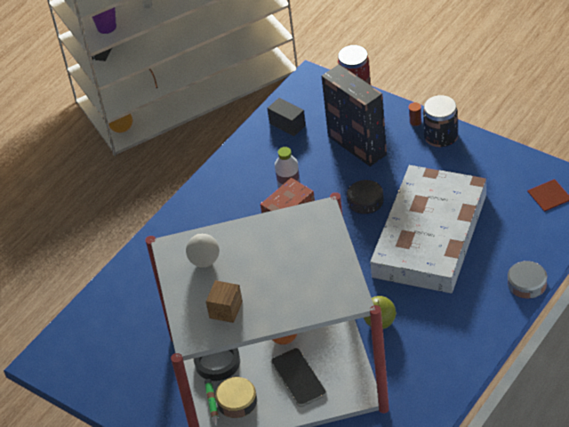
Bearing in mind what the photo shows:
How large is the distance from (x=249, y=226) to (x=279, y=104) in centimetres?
70.9

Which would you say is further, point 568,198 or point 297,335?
point 568,198

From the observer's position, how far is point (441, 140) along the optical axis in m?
3.518

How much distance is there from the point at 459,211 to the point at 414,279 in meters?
0.204

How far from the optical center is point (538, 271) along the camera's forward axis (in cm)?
320.0

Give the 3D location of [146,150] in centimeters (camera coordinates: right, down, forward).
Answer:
(-44.7, -20.3, 473.1)

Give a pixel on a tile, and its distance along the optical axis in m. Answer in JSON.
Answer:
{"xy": [548, 195], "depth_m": 3.393}

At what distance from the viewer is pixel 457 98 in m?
4.753

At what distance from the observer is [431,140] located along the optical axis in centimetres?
353.0

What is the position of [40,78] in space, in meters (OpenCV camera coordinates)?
(-0.838, -0.463, 5.028)

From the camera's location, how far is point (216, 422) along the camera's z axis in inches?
119.11

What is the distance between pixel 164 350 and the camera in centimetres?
320.1

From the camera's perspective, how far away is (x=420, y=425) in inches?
118.10

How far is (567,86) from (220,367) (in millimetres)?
2057

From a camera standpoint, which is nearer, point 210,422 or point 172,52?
point 210,422

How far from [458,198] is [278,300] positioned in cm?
68.1

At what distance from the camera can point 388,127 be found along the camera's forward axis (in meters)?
3.606

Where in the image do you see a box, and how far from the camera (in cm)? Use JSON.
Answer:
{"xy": [286, 116], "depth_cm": 358.9}
